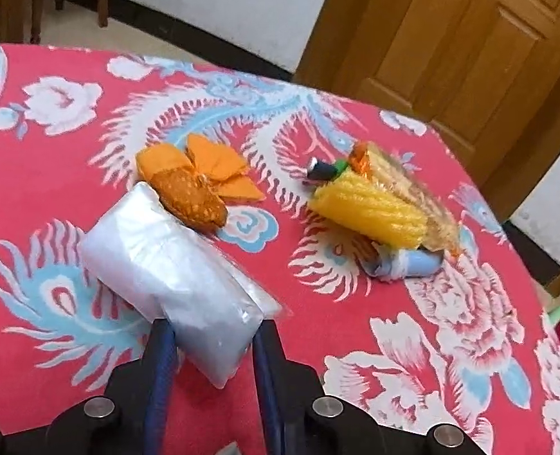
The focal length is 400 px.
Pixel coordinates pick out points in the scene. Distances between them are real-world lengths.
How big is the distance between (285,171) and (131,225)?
0.152 meters

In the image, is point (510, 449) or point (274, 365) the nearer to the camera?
point (274, 365)

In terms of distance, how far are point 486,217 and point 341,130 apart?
0.164 meters

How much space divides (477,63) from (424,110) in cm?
30.4

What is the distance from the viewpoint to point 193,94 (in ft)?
0.968

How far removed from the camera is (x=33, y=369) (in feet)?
0.411

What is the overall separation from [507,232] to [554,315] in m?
1.197

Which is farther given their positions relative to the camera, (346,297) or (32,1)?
(32,1)

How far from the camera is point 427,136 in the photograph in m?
0.420

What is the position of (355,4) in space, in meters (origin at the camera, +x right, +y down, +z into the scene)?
(0.300, -0.801, 1.263)

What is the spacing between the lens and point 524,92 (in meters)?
1.257

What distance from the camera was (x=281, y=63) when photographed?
57.19 inches

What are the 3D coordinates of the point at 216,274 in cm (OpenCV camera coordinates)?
(-2.0, 1.5, 12.3)

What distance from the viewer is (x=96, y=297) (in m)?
0.158

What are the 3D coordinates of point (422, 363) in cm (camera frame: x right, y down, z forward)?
(8.0, 7.4, 20.1)

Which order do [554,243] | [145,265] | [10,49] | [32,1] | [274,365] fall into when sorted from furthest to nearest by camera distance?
[554,243]
[32,1]
[10,49]
[145,265]
[274,365]

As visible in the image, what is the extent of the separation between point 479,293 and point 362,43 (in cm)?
144.0

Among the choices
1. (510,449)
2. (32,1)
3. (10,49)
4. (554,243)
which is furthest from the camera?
(554,243)

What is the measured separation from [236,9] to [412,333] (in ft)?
4.929

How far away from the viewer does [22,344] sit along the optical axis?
0.130 m

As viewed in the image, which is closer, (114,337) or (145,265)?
(145,265)

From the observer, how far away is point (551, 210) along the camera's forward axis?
1.240 m

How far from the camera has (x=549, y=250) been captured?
132.3 cm
